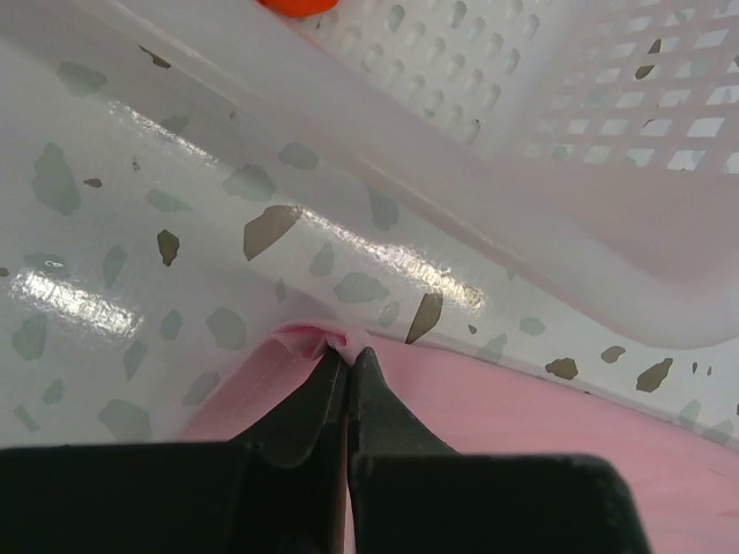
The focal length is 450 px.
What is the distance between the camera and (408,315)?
0.189 m

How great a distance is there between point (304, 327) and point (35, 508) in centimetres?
14.6

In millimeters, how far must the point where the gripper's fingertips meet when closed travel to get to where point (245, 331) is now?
49

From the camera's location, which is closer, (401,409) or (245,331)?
(401,409)

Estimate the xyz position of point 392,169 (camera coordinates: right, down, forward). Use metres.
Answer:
(0.002, -0.018, 0.072)

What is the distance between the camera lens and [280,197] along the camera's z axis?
0.548 ft

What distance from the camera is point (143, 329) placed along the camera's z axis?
162mm

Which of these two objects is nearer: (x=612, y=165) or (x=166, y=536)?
(x=166, y=536)

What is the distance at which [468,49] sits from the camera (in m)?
0.171

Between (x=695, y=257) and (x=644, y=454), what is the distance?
185mm

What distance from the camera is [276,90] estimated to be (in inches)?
2.60

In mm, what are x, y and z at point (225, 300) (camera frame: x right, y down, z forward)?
(-57, 7, 168)

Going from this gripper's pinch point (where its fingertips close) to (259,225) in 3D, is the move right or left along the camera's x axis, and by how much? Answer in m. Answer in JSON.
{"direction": "left", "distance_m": 0.035}

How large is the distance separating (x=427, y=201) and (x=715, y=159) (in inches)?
3.43

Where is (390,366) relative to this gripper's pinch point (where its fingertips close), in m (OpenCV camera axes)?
(0.014, 0.012, 0.042)

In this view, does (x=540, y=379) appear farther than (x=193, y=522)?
Yes

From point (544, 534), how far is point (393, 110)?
61 mm

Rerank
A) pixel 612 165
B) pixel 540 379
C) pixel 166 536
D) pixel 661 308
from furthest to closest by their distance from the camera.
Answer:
pixel 540 379 → pixel 612 165 → pixel 661 308 → pixel 166 536

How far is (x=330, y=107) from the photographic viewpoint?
0.223ft

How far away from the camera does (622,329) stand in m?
0.090

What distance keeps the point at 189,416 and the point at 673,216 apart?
0.172 metres

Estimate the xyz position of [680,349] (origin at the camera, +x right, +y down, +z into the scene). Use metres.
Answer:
(0.064, 0.015, 0.094)

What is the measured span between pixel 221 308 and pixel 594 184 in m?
0.134

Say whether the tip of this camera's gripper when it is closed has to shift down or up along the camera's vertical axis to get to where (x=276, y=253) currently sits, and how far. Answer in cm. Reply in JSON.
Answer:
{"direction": "up", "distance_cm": 3.5}

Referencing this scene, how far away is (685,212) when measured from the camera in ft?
0.358

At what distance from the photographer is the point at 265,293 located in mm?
171

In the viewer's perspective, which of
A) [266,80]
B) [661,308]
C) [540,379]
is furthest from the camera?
[540,379]
